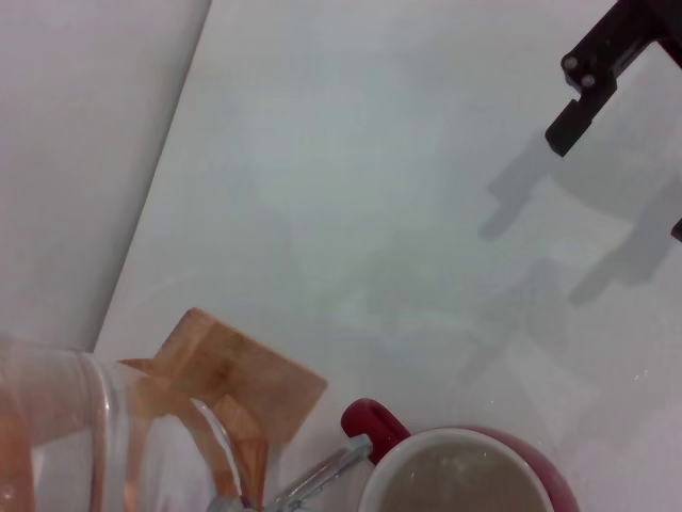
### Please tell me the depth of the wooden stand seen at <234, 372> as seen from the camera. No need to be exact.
Approx. 0.27 m

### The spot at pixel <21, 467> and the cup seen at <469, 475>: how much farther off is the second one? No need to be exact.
Approx. 0.09 m

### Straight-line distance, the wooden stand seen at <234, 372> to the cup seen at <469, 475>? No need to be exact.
Approx. 0.10 m

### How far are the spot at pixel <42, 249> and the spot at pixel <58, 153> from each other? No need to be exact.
Approx. 0.06 m

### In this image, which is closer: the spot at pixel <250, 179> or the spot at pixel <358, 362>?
The spot at pixel <358, 362>

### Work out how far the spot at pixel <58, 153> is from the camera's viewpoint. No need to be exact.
Approx. 0.40 m

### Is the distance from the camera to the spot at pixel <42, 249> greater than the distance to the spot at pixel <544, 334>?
Yes

